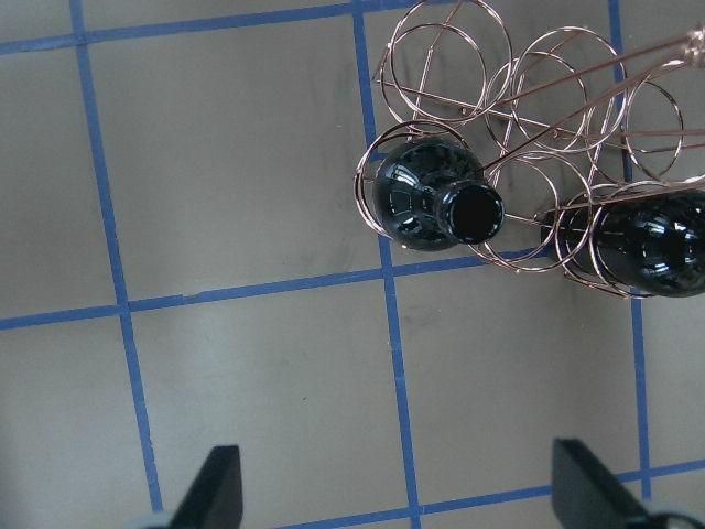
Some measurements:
### Kindly provide the distance between the point at (30, 44) and the point at (673, 74). (Unit: cm)
58.1 cm.

### what is distance between the point at (326, 465) and the point at (513, 90)
(Unit: cm)
39.6 cm.

### How far away from the viewer does the point at (606, 509) sit? (Unit: cm)
11.4 cm.

